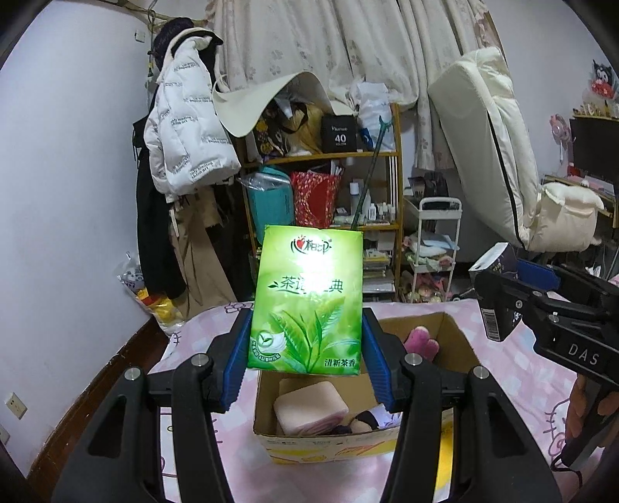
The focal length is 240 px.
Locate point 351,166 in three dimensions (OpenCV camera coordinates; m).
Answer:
(0.237, -0.454, 1.191)

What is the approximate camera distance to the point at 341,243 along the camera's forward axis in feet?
0.388

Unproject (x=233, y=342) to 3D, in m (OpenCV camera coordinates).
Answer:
(-0.029, 0.036, 0.088)

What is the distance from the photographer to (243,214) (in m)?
1.165

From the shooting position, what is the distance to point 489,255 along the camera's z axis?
0.138 meters

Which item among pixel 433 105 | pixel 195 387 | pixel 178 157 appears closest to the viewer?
pixel 195 387

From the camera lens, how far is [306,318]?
103 mm

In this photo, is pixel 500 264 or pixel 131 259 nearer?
pixel 500 264

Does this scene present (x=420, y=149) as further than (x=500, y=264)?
Yes

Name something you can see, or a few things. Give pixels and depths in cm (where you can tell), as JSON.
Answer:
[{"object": "pink sponge", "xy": [309, 406], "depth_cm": 23.1}, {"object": "pink bed sheet", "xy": [514, 372]}, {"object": "green tissue pack", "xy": [307, 302], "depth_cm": 10.6}, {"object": "open cardboard box", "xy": [332, 441], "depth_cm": 15.8}]

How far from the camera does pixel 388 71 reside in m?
0.875

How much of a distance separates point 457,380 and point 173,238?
3.427 ft

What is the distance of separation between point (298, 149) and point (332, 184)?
220mm

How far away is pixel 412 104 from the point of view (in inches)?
36.04

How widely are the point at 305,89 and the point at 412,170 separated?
68.3cm

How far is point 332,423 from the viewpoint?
0.751 ft

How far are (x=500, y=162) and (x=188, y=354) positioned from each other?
1012 mm

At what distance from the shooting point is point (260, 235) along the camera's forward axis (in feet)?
3.396
